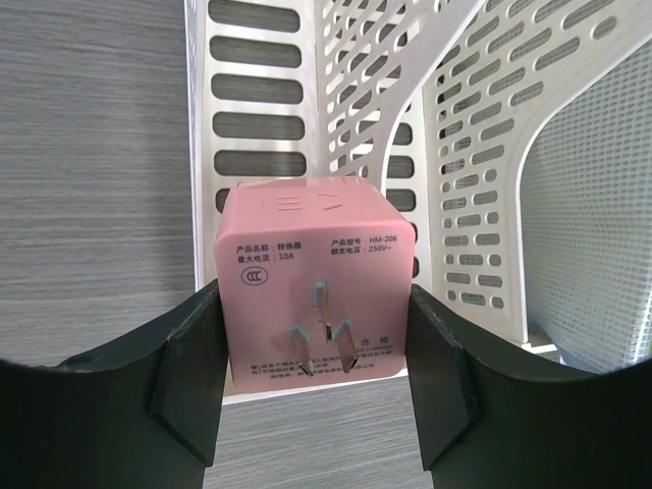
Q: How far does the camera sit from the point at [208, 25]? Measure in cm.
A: Around 24.3 centimeters
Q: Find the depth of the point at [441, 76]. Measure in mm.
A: Around 274 millimeters
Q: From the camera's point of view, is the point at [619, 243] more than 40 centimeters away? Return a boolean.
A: False
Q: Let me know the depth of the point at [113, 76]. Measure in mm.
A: Around 229 millimeters
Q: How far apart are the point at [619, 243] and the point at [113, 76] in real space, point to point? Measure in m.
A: Around 0.274 meters
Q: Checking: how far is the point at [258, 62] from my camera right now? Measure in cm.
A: Around 25.3 centimeters
